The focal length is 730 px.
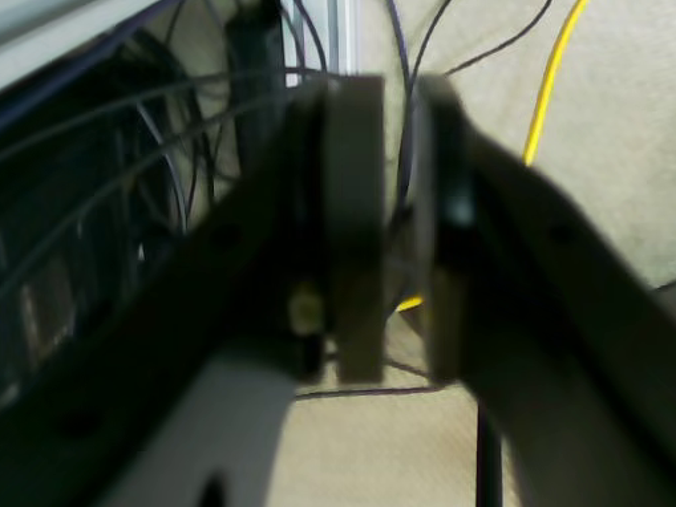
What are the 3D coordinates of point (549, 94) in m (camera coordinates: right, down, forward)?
(0.189, -0.142, 0.628)

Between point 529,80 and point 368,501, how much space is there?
1.971ft

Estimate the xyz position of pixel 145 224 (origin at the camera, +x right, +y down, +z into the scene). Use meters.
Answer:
(-0.182, -0.030, 0.714)

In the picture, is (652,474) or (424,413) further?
(424,413)

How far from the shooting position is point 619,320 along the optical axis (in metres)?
0.07

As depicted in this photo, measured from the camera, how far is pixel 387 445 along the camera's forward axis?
916 mm

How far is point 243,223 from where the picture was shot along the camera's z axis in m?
0.09

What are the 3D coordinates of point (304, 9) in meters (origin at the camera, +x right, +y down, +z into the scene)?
(-0.028, -0.206, 0.599)

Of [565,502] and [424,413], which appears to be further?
[424,413]

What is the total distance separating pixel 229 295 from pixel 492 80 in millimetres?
591

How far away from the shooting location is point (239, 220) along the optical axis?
90mm

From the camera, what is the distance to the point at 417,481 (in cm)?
94.1

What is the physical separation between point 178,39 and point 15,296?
0.27 metres

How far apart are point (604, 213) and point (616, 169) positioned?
49 millimetres

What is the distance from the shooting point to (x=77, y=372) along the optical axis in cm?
7.0

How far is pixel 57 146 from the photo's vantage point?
568 mm

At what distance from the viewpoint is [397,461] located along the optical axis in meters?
0.93

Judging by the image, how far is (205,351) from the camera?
72 millimetres

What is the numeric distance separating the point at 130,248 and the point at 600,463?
67.0cm

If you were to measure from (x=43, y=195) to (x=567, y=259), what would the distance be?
530 mm
